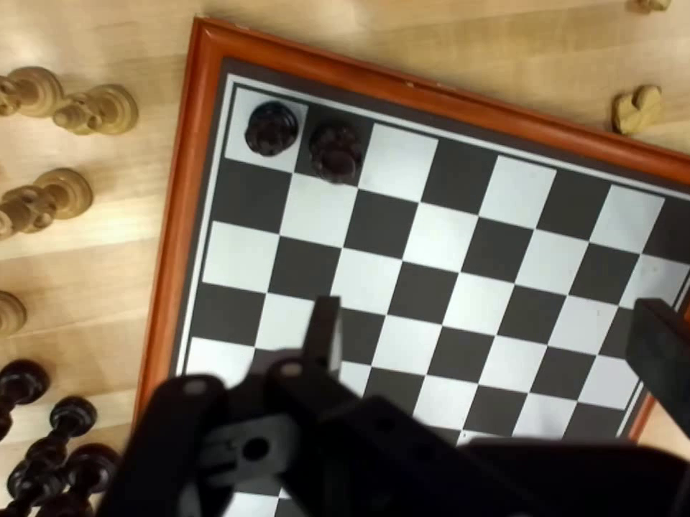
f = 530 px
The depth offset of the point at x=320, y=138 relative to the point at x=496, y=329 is -7.1 cm.
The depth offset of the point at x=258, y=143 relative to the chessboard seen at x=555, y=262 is -9.0 cm.
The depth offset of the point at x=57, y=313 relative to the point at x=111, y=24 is 5.2 cm.
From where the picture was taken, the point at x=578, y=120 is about 33.5 cm away.
